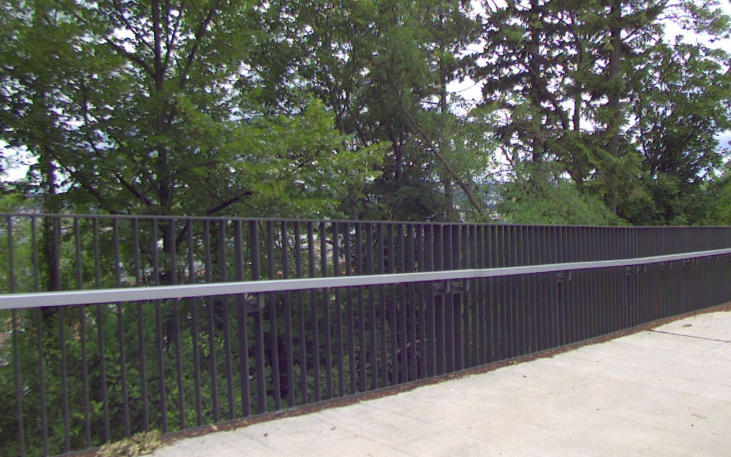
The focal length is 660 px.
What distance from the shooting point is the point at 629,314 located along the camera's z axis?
8441 millimetres

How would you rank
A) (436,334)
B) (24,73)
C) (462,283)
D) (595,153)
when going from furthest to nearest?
(595,153), (436,334), (24,73), (462,283)

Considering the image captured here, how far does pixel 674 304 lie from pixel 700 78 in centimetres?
1319

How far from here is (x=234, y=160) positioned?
9443 mm

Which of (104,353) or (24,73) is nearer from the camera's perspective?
(24,73)

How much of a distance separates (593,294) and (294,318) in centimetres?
1047

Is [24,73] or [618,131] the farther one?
[618,131]

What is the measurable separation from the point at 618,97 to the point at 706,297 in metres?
7.06

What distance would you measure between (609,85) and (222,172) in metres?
11.5

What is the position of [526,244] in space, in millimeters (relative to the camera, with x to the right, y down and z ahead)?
(1646, 157, 6714)

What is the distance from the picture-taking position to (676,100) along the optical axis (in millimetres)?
20082

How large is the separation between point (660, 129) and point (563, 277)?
13.1 metres

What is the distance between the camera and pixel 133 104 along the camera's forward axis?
9.50m

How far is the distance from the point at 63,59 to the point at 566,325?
244 inches

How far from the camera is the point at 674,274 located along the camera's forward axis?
972cm

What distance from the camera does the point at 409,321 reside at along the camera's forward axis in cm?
1834

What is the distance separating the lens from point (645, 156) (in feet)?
62.0

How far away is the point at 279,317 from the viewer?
16236mm

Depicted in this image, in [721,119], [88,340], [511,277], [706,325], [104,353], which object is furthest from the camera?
[104,353]

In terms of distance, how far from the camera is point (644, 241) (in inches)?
347

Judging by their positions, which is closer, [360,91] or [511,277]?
[511,277]

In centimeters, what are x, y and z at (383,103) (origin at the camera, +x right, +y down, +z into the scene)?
(45, -303, 1652)

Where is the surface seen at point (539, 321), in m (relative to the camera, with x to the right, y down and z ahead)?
(1.80, 0.93, 6.83)
